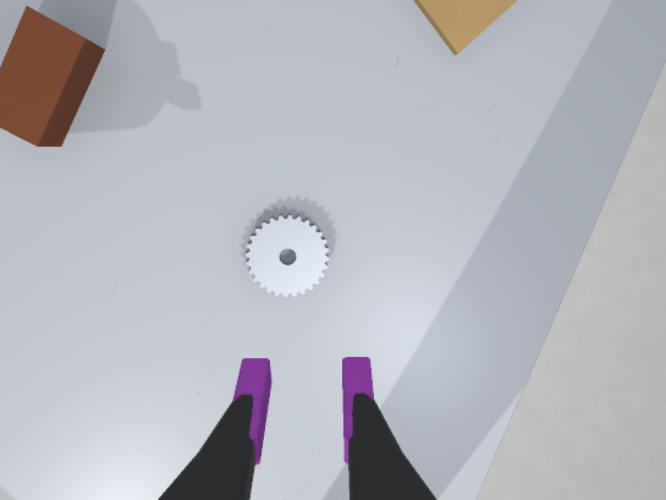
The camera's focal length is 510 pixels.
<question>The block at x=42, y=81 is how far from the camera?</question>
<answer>~29.0 cm</answer>
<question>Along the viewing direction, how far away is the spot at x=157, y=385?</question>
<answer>~36.7 cm</answer>
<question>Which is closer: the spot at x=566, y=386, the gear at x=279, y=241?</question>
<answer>the gear at x=279, y=241</answer>
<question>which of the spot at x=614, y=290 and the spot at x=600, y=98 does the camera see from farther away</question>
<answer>the spot at x=614, y=290</answer>
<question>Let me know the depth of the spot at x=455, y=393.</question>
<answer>~39.4 cm</answer>
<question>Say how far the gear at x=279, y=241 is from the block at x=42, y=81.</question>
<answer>~16.6 cm</answer>
